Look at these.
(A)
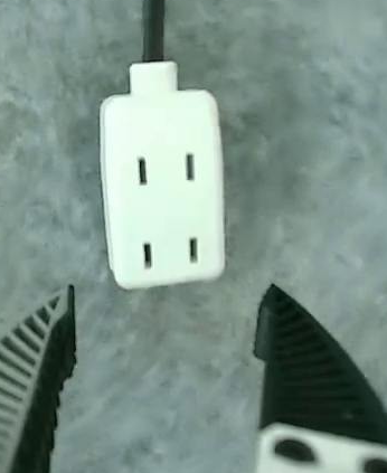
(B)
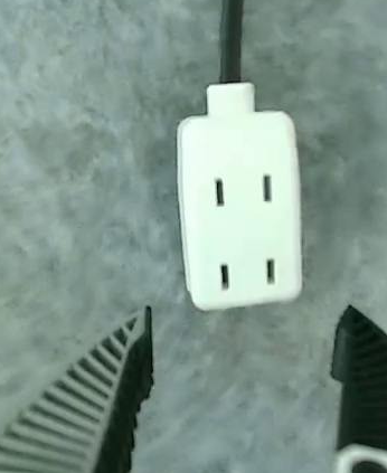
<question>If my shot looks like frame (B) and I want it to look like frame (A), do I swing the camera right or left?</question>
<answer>right</answer>
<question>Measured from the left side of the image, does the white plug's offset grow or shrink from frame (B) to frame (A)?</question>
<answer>shrink</answer>
